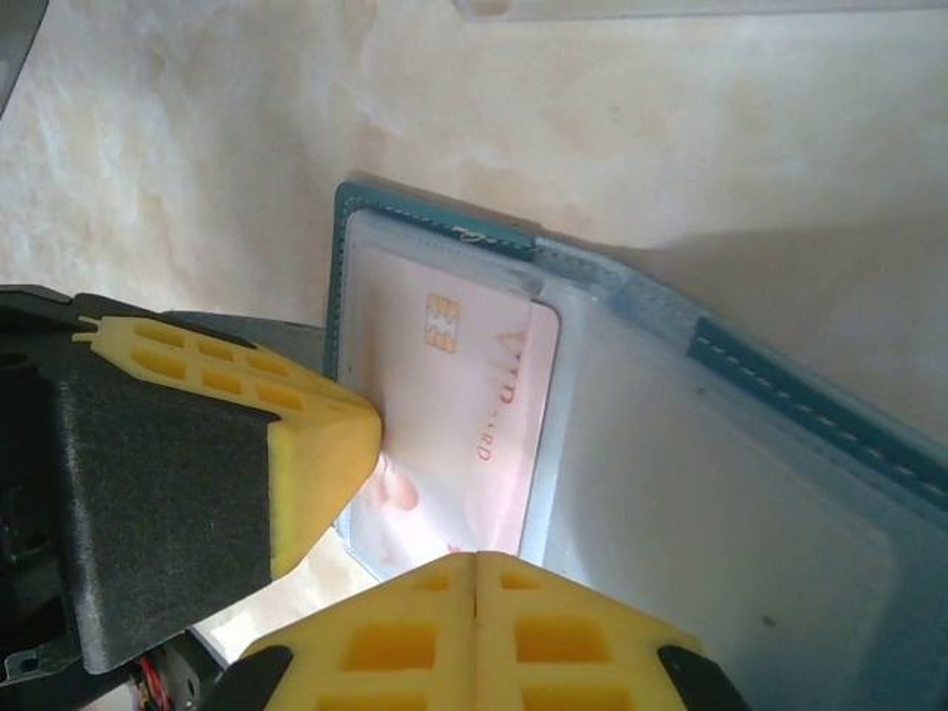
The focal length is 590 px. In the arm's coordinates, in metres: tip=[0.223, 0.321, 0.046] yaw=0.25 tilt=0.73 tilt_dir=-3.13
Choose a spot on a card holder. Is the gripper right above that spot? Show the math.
Card holder: at (713, 488)
Where the gripper would land: (567, 514)
Offset right in the image ≈ 0.025 m
Offset up in the image ≈ 0.013 m
Image right, in the arm's axes = (cos(yaw), sin(yaw)) = (cos(0.25), sin(0.25)) = (0.969, 0.247)
Image up, in the arm's axes = (-sin(yaw), cos(yaw)) = (-0.247, 0.969)
Move = offset right * image right + offset up * image up = 0.025 * (0.969, 0.247) + 0.013 * (-0.247, 0.969) = (0.021, 0.019) m
Target = tip + move = (0.223, 0.321) + (0.021, 0.019) = (0.244, 0.340) m
Distance to move = sqrt(0.021^2 + 0.019^2) = 0.028 m
Lined up (within 0.02 m)? 0.028 >= 0.02, so no
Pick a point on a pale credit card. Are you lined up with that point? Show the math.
Pale credit card: at (449, 354)
Where the gripper would land: (567, 514)
Offset right in the image ≈ -0.030 m
Offset up in the image ≈ 0.027 m
Image right, in the arm's axes = (cos(yaw), sin(yaw)) = (cos(0.25), sin(0.25)) = (0.969, 0.247)
Image up, in the arm's axes = (-sin(yaw), cos(yaw)) = (-0.247, 0.969)
Move = offset right * image right + offset up * image up = -0.030 * (0.969, 0.247) + 0.027 * (-0.247, 0.969) = (-0.036, 0.019) m
Target = tip + move = (0.223, 0.321) + (-0.036, 0.019) = (0.187, 0.340) m
Distance to move = sqrt((-0.036)^2 + 0.019^2) = 0.041 m
Lined up (within 0.02 m)? 0.041 >= 0.02, so no
